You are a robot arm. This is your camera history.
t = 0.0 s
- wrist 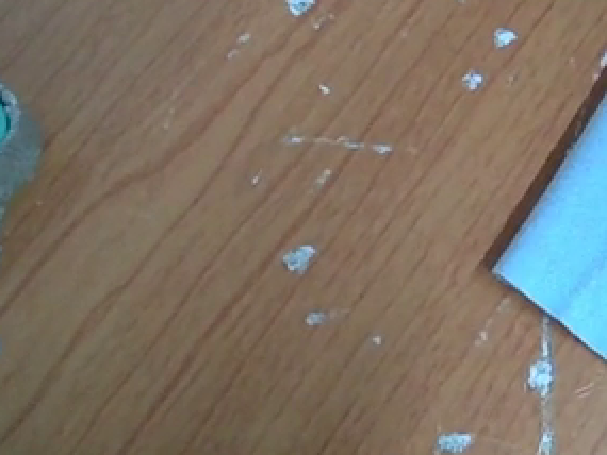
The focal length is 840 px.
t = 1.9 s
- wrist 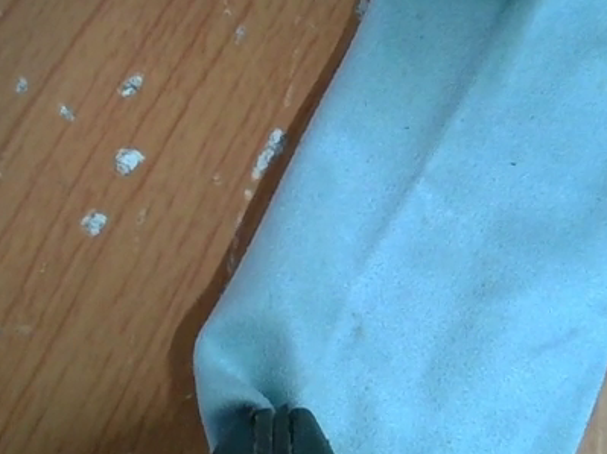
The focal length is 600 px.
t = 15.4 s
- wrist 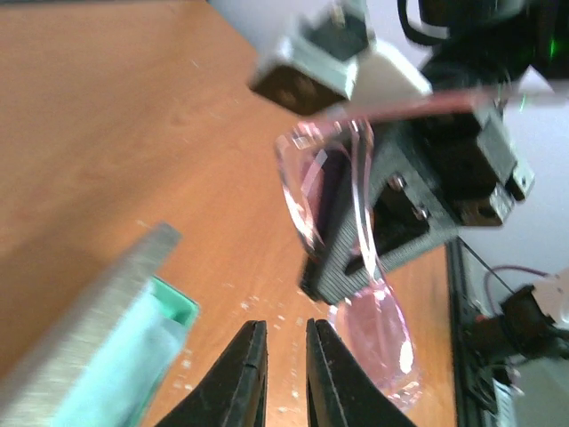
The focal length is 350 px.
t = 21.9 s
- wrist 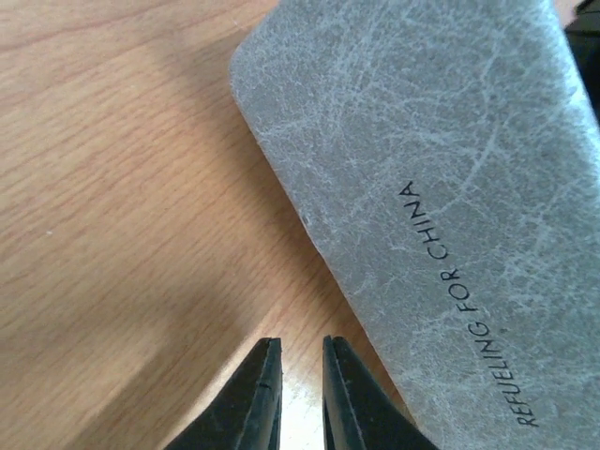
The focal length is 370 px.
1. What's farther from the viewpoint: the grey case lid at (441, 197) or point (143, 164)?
point (143, 164)
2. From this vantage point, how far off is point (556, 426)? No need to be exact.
approx. 8 cm
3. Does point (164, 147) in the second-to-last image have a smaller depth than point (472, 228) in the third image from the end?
no
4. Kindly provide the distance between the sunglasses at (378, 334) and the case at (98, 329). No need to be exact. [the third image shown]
approx. 14 cm
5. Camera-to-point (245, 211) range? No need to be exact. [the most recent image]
approx. 12 cm
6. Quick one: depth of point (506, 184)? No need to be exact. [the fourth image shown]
approx. 7 cm
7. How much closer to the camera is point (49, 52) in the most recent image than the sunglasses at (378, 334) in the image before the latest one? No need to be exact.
8 cm
